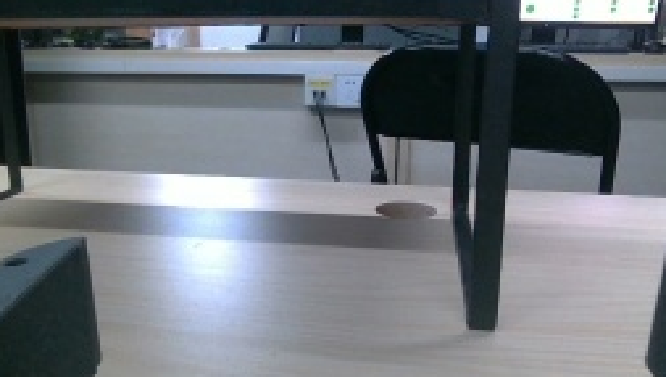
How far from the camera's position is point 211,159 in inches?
68.25

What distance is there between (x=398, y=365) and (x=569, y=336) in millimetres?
91

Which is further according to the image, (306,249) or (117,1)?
(306,249)

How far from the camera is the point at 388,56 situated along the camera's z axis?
38.70 inches

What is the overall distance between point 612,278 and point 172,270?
0.883 feet

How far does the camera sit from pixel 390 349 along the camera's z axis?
0.857 feet

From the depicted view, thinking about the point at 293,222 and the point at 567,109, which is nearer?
the point at 293,222

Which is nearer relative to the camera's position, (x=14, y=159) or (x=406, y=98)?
(x=14, y=159)

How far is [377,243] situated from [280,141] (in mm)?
1304

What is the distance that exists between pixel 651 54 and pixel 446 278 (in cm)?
146.5

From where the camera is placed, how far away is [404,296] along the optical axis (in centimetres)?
31.9

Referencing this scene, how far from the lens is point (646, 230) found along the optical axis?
444 mm

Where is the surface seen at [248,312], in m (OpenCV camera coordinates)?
(-0.044, 0.065, 0.297)

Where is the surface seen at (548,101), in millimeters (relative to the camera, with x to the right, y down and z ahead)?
(334, -134, 902)

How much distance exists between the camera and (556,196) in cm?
53.9

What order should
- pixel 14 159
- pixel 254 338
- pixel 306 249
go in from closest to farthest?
pixel 254 338 → pixel 306 249 → pixel 14 159

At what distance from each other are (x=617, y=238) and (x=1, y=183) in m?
0.568

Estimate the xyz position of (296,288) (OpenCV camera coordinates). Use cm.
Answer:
(-2.1, 5.7, 32.6)

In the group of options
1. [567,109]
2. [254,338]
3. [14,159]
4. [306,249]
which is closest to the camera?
[254,338]

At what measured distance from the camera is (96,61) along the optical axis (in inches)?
67.24

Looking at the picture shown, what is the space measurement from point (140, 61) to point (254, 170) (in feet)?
1.494

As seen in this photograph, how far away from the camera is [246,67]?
1.642 m

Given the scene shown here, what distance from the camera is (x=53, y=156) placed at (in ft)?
5.957
